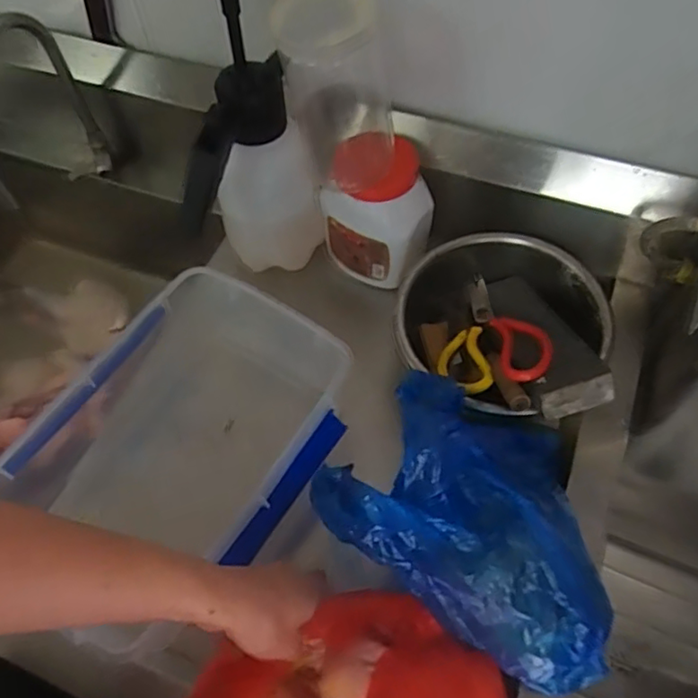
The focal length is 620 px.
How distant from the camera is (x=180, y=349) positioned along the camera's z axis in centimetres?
75.3

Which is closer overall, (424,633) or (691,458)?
(424,633)

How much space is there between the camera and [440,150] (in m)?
0.747

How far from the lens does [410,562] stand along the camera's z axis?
50.5 centimetres

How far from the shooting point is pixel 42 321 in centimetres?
104.6

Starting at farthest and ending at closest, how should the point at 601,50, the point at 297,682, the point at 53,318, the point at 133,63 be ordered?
the point at 53,318 > the point at 133,63 > the point at 601,50 > the point at 297,682

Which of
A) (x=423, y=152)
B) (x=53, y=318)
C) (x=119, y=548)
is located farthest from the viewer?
(x=53, y=318)

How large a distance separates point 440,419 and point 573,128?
0.429 meters

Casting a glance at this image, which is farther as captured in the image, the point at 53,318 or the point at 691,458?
the point at 53,318

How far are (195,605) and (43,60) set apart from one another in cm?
77.8

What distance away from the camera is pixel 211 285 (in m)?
0.714

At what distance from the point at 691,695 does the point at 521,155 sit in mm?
924

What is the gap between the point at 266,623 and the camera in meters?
0.461

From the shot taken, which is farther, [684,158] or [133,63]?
[133,63]

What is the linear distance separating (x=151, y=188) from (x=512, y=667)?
2.582 feet

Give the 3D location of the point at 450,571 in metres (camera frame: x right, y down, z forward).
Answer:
(0.077, 0.168, 0.467)

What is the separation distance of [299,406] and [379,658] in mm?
278

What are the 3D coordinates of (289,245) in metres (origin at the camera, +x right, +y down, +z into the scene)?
(-0.077, -0.135, 0.800)

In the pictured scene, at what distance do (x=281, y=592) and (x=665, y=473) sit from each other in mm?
694

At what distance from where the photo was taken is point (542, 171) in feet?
2.436

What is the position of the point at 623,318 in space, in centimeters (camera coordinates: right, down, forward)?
(35.2, -4.0, 79.7)

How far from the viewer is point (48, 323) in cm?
104.5

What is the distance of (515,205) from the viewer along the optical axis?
2.786 ft
